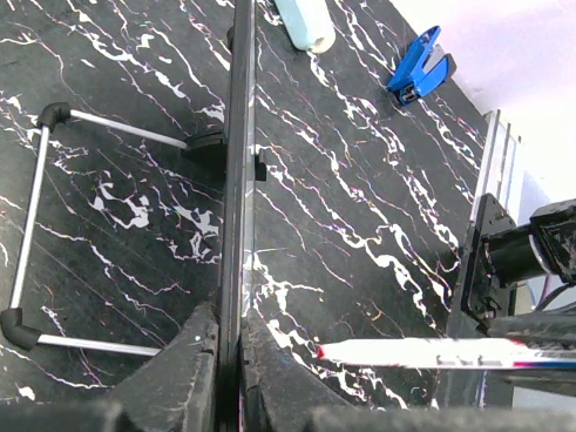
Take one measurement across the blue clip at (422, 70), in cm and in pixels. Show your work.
Actual span ≈ 5.6 cm
Edge pixels: (408, 52), (436, 87)
Span in the image = √((436 − 408)² + (87 − 52)²) = 45 px
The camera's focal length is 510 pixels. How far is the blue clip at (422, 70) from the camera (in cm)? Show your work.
Depth = focal length × actual span / span in the image = 510 × 5.6 / 45 = 63.5 cm
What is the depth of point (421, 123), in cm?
62.2
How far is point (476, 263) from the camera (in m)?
0.58
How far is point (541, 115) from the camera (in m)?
0.75
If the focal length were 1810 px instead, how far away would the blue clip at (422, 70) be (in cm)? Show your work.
Depth = focal length × actual span / span in the image = 1810 × 5.6 / 45 = 225.2 cm
